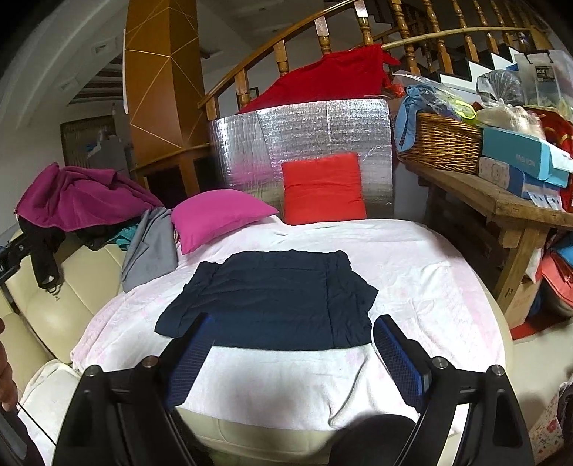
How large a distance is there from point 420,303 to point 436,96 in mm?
691

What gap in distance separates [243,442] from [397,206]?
1288mm

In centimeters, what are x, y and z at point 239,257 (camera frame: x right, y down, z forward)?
(-13.7, 6.9, 64.5)

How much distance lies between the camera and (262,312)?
45.6cm

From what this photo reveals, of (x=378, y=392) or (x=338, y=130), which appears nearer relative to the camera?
(x=378, y=392)

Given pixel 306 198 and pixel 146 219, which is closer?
pixel 146 219

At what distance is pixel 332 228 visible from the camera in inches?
36.24

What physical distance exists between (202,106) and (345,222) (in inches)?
42.90

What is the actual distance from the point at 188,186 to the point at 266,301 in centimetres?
91.9

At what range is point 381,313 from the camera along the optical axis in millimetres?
465

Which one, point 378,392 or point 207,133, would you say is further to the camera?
point 207,133

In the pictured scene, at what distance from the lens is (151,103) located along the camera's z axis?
0.953 meters

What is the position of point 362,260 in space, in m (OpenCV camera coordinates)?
(0.236, 0.082, 0.676)

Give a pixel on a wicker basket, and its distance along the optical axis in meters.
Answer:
(440,143), 0.649 meters

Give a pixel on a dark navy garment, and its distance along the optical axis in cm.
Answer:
(274, 298), 49.0 cm

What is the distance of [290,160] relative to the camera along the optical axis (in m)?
1.209

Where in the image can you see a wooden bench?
(511, 210)

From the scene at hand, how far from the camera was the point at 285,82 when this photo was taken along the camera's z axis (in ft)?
3.389

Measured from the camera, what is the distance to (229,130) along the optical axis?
1.172 metres

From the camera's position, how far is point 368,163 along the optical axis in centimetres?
112.1
